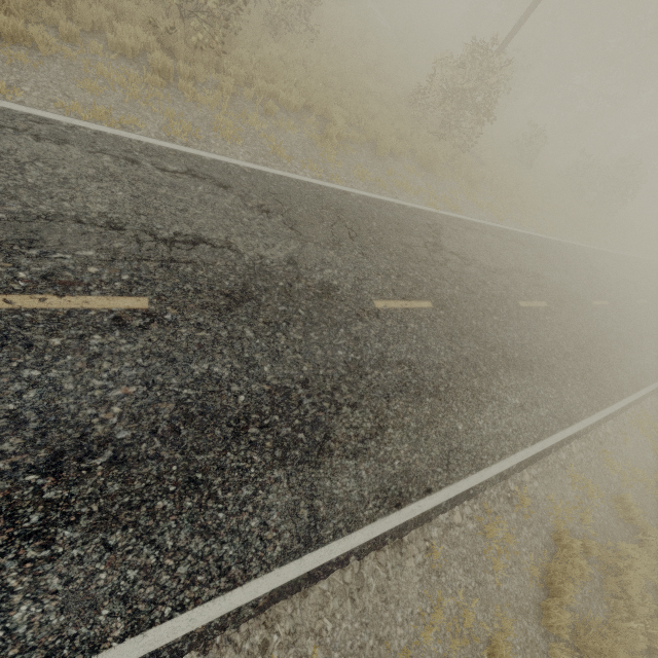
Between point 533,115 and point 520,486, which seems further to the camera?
point 533,115

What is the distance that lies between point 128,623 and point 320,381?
11.0 ft

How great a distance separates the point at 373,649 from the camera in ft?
13.3

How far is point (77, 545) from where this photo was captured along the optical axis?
10.2 ft

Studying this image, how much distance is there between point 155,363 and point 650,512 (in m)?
12.1

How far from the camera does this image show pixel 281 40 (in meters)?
11.3

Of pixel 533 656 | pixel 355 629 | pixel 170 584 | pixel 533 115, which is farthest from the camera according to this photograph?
pixel 533 115

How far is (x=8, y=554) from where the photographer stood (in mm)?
2869

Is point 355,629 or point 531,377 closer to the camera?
point 355,629

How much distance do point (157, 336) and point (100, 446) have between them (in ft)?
4.67

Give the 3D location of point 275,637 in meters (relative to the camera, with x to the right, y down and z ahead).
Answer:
(-0.59, 3.40, 3.62)

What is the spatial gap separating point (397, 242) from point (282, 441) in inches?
232

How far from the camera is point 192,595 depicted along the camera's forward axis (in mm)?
3355

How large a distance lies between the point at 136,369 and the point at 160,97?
6.39m

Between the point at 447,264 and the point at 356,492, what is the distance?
6.63 m

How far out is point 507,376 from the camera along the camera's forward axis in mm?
7859

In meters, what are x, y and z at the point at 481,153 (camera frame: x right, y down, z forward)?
(8.12, -9.32, 17.50)

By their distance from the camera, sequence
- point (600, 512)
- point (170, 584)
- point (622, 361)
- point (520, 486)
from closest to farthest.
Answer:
1. point (170, 584)
2. point (520, 486)
3. point (600, 512)
4. point (622, 361)

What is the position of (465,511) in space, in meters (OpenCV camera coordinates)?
(2.34, 3.14, 5.66)

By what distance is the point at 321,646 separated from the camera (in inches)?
150

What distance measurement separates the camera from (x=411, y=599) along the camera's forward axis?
179 inches

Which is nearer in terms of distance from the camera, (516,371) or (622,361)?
(516,371)

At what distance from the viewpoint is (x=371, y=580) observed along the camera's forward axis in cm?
440
